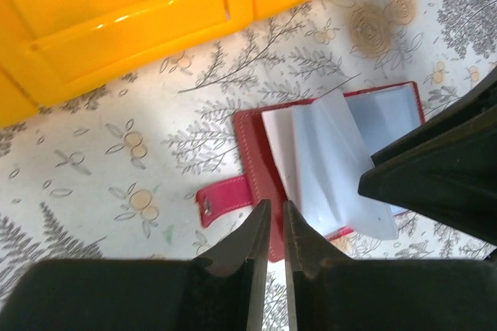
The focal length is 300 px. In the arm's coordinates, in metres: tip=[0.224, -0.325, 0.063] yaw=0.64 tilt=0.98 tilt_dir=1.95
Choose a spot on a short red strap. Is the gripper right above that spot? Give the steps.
Short red strap: at (222, 199)
Where the gripper would land: (249, 200)
Offset right in the image ≈ -0.018 m
Offset up in the image ≈ 0.001 m
Image right, in the arm's axes = (cos(yaw), sin(yaw)) = (cos(0.64), sin(0.64)) = (0.802, 0.597)
Image up, in the arm's axes = (-sin(yaw), cos(yaw)) = (-0.597, 0.802)
Move = offset right * image right + offset up * image up = -0.018 * (0.802, 0.597) + 0.001 * (-0.597, 0.802) = (-0.015, -0.010) m
Target = tip + move = (0.224, -0.325) + (-0.015, -0.010) = (0.209, -0.335) m
Distance to move = sqrt((-0.015)^2 + (-0.010)^2) = 0.018 m
Lined up (within 0.02 m)? 0.018 < 0.02, so yes
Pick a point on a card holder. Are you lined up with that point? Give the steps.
Card holder: at (254, 155)
Where the gripper would land: (249, 200)
Offset right in the image ≈ 0.001 m
Offset up in the image ≈ 0.030 m
Image right, in the arm's axes = (cos(yaw), sin(yaw)) = (cos(0.64), sin(0.64)) = (0.802, 0.597)
Image up, in the arm's axes = (-sin(yaw), cos(yaw)) = (-0.597, 0.802)
Move = offset right * image right + offset up * image up = 0.001 * (0.802, 0.597) + 0.030 * (-0.597, 0.802) = (-0.017, 0.025) m
Target = tip + move = (0.224, -0.325) + (-0.017, 0.025) = (0.207, -0.300) m
Distance to move = sqrt((-0.017)^2 + 0.025^2) = 0.030 m
Lined up (within 0.02 m)? 0.030 >= 0.02, so no
